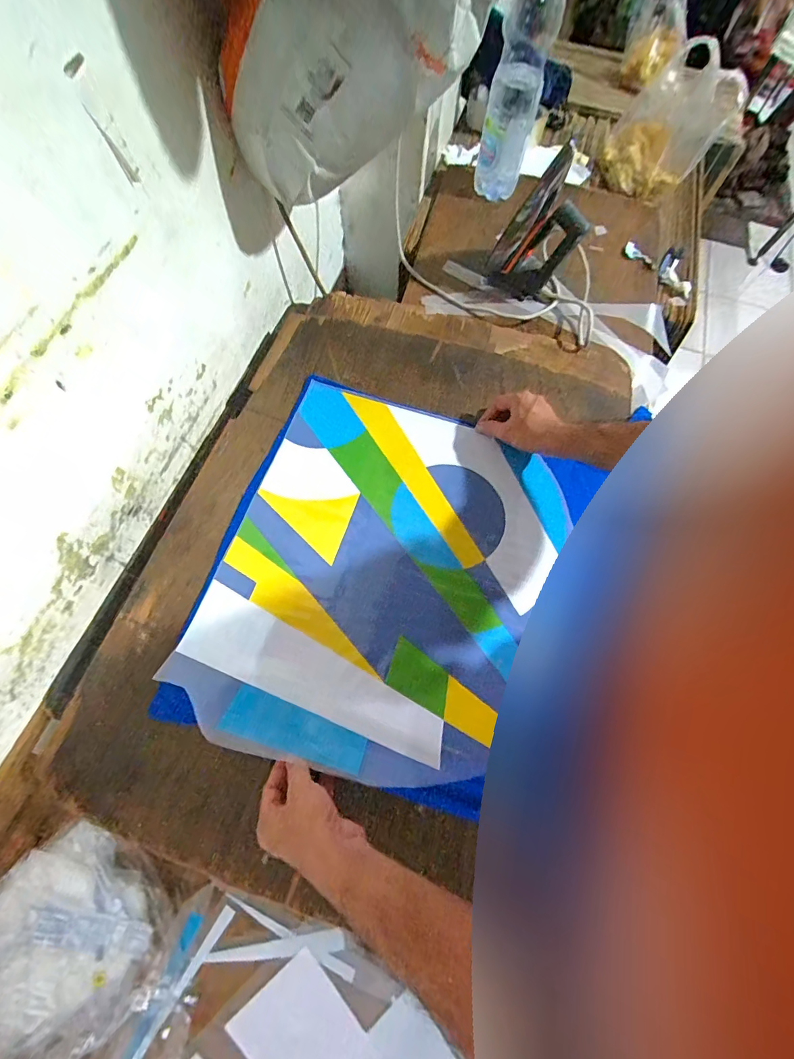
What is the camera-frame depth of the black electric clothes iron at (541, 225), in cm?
68.4
